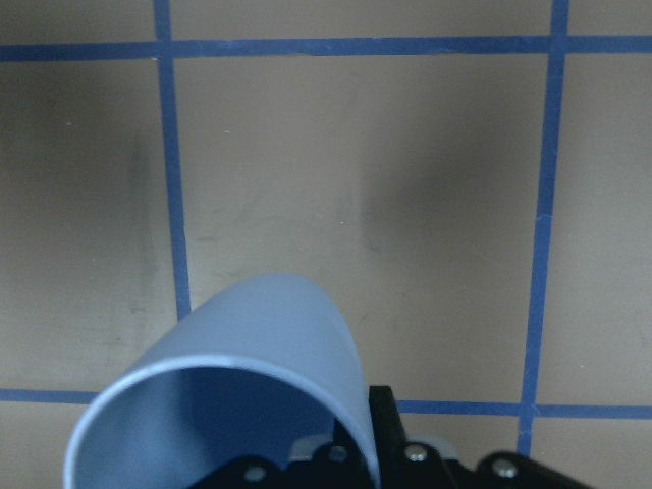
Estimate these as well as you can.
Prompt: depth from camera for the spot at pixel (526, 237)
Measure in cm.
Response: 30.3 centimeters

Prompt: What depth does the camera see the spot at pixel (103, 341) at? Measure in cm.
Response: 33.5 centimeters

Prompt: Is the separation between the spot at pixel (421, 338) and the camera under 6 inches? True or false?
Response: false

